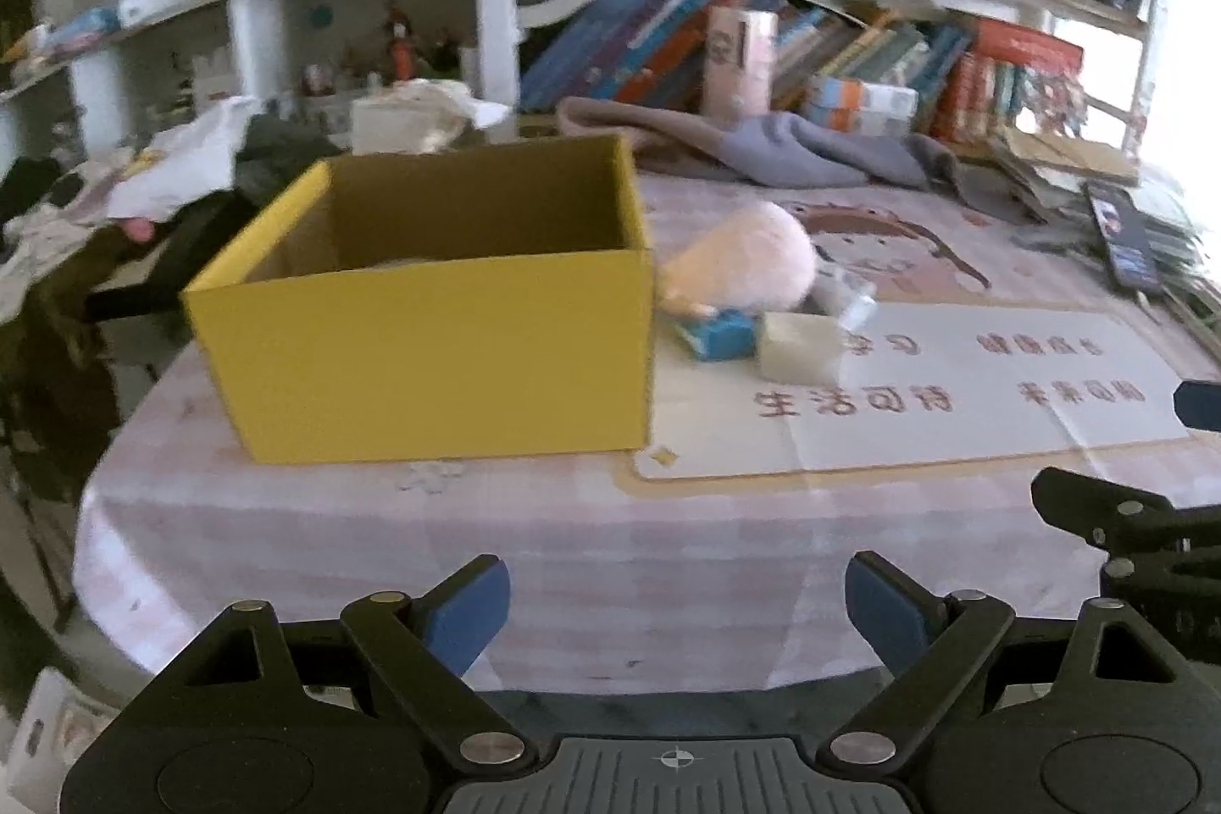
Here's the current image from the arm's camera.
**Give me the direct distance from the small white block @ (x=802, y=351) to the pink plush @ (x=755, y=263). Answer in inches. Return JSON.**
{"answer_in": 2.6}

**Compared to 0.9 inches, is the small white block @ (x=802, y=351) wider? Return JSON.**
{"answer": true}

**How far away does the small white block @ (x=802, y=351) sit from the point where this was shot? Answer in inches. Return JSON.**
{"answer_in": 15.2}

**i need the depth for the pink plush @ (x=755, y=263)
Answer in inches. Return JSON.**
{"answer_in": 15.7}

